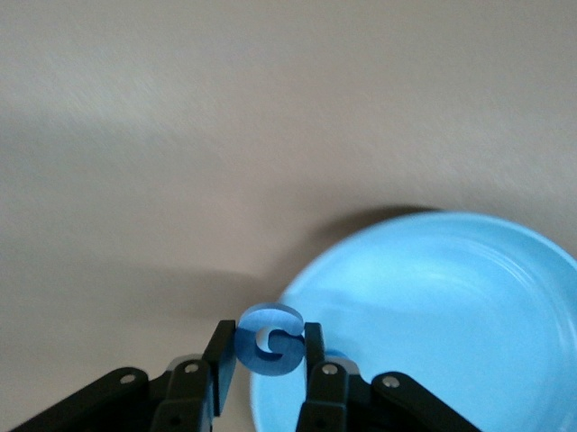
Question: Can you tell how far the blue plate @ (451, 297) is from the camera (m)? Tell me briefly. Not visible? Then just say "missing".
Answer: It's roughly 0.198 m from the lens.

Question: Depth to the surface at (293, 326), please. Give it in m. Tell me briefly.
Answer: Somewhere near 0.144 m.

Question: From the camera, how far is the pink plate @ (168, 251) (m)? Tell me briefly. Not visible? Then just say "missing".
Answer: missing

